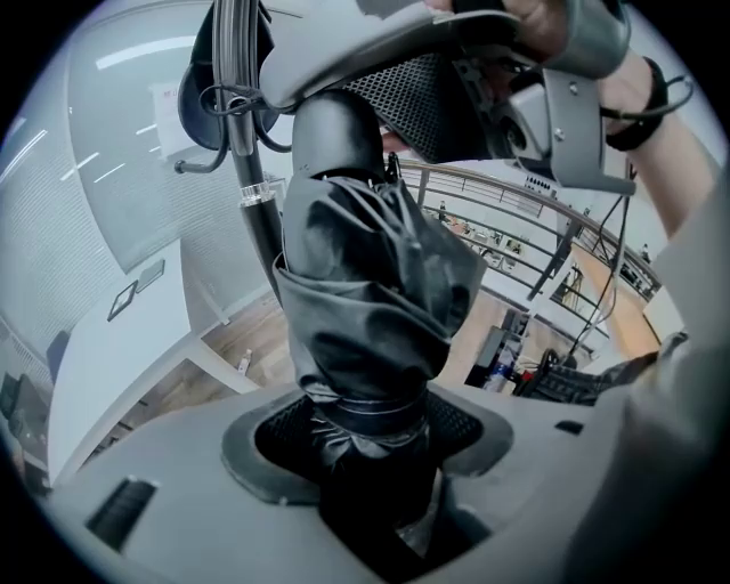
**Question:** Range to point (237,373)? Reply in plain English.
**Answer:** 49.7 centimetres from the camera.

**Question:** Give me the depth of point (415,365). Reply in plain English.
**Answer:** Point (415,365) sits about 7.2 centimetres away.

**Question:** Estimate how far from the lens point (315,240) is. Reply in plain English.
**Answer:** Estimated at 6.2 centimetres.

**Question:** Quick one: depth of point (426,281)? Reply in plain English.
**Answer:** Approximately 7.0 centimetres.

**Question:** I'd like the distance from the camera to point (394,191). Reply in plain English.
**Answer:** 6.8 centimetres or so.

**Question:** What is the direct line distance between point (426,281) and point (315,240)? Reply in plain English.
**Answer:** It comes to 4.8 centimetres.

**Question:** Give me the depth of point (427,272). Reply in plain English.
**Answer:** Somewhere near 7.1 centimetres.

